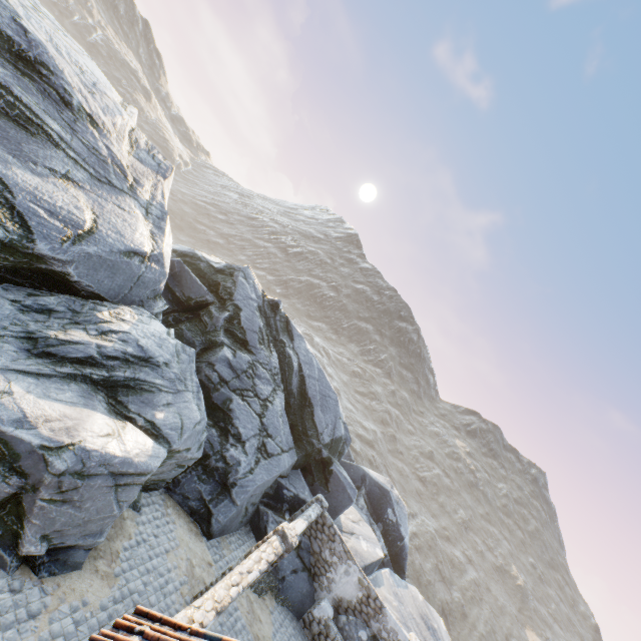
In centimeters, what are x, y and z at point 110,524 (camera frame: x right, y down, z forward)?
(-485, 471, 741)

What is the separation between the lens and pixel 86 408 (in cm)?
753

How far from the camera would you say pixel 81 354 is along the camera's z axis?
26.6 ft

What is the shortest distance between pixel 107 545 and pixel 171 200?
84.6 m

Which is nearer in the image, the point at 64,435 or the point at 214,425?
the point at 64,435

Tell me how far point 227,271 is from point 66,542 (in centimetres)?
1376

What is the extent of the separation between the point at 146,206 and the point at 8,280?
18.4ft

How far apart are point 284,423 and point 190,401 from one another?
19.7 ft

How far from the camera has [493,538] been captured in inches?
2457

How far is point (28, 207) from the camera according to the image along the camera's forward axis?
25.7 ft

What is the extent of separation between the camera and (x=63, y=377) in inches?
300

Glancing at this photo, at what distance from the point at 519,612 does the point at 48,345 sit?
72930mm

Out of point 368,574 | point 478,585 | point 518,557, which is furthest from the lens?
point 518,557

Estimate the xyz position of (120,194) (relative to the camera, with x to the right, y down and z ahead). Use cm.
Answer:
(-711, -447, 1140)

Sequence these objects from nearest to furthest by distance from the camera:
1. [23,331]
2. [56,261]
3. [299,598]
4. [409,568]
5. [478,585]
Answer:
[23,331], [56,261], [299,598], [409,568], [478,585]

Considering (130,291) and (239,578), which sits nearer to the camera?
(239,578)

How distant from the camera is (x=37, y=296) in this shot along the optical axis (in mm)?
8562

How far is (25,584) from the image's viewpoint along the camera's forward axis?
611 cm

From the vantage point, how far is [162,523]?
10141mm

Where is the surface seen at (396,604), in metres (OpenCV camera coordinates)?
(3.90, 14.63, 16.52)

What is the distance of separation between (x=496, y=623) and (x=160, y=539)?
52.3 metres

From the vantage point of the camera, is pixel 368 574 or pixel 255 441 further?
pixel 368 574

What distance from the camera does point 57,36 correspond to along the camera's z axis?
457 inches
